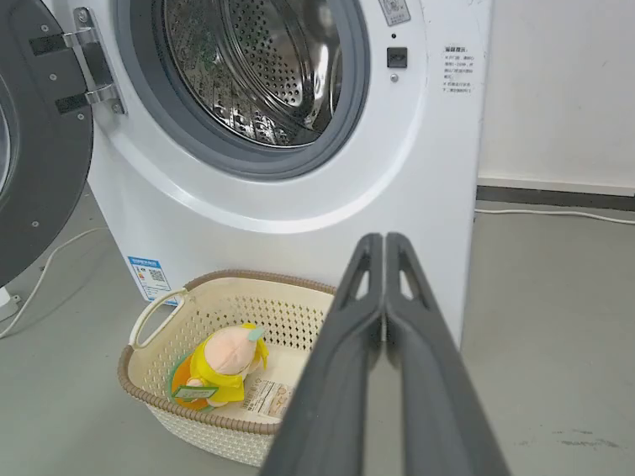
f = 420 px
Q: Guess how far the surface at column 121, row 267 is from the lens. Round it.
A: About 41 inches.
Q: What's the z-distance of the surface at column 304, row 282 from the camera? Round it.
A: It's 26 inches away.
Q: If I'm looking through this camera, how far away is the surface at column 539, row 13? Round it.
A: That's 30 inches.
